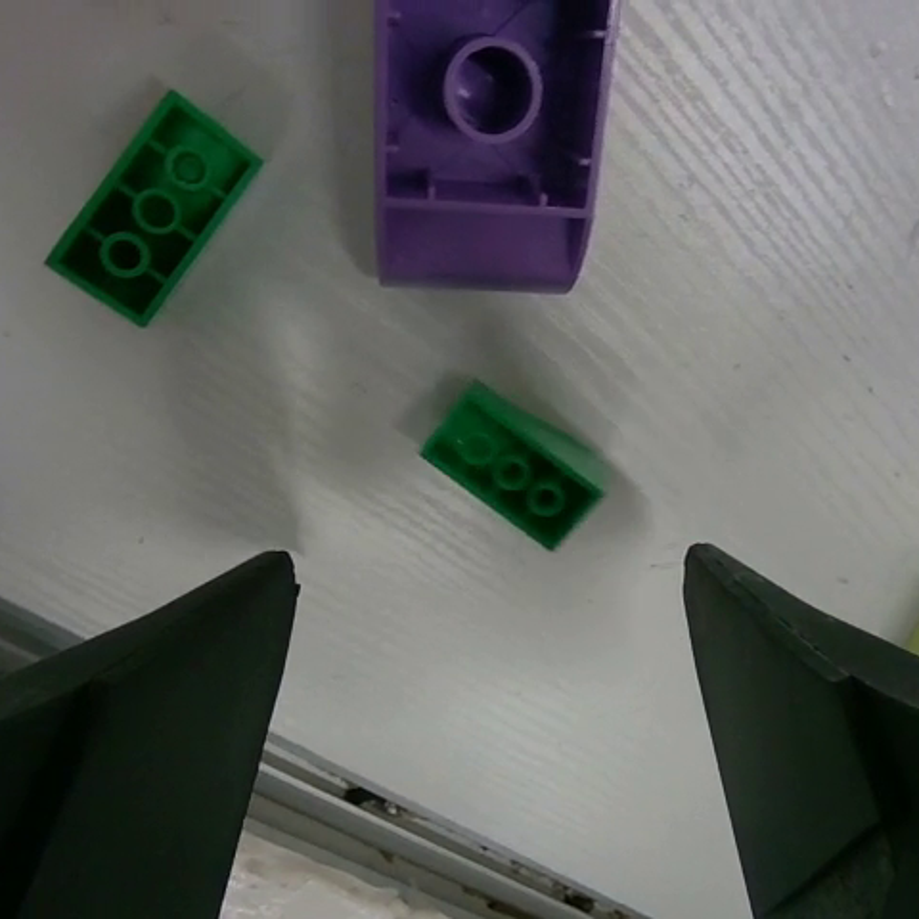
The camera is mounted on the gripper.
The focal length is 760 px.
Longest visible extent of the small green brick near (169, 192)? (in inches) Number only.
1.2

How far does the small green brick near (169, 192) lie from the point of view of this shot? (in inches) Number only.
4.5

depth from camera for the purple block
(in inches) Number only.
4.1

